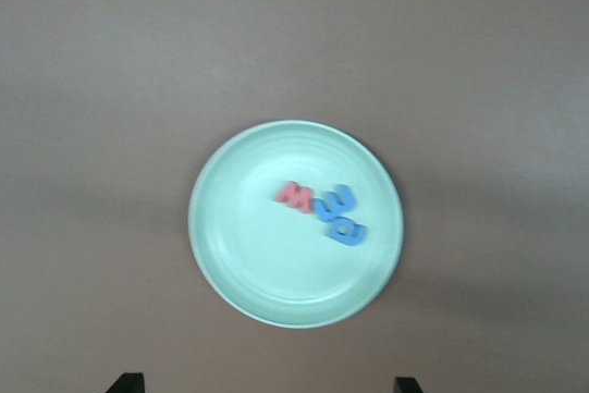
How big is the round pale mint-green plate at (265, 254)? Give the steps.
Real span ≈ 20.0 cm
Edges: (188, 224), (402, 224)
Span in pixels = 402 − 188 = 214 px
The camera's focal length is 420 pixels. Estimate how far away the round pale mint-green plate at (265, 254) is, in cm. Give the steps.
Depth = focal length × real span / span in pixels = 420 × 20.0 / 214 = 39.3 cm
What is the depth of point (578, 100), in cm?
36.7
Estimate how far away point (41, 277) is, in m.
0.467
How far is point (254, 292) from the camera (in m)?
0.431
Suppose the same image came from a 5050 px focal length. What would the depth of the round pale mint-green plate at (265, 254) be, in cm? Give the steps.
Depth = focal length × real span / span in pixels = 5050 × 20.0 / 214 = 472.0 cm
